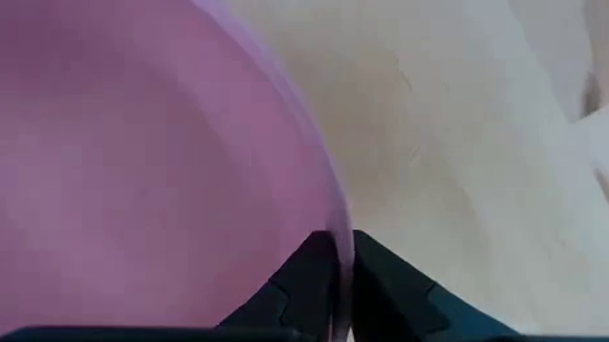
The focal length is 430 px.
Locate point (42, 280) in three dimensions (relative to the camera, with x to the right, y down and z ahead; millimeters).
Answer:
(-85, 36, 136)

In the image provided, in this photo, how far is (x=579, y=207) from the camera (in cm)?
16.3

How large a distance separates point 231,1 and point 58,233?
0.321 ft

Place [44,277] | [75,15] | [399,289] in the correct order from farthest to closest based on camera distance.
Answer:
[44,277] → [75,15] → [399,289]

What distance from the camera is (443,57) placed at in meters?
0.154

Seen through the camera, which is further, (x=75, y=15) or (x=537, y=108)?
(x=537, y=108)

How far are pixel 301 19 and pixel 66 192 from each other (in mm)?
98

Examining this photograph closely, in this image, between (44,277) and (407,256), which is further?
(407,256)

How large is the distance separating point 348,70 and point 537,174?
81 millimetres

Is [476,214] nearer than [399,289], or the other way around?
[399,289]

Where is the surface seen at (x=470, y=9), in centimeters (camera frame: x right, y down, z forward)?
(5.8, -5.6, 15.0)

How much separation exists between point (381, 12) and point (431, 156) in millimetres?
55

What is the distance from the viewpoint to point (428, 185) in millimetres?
163

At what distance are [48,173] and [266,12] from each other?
90mm

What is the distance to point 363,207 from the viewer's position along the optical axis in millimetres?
166

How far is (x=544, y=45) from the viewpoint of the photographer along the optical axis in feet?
0.498

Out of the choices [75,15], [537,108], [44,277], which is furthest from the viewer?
[537,108]

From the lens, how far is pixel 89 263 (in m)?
0.137

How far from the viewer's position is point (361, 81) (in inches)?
6.16

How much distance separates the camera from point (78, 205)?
13.3 centimetres

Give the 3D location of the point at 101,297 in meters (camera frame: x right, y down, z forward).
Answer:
(-0.067, 0.042, 0.138)

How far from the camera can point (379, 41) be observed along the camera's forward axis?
15.3cm
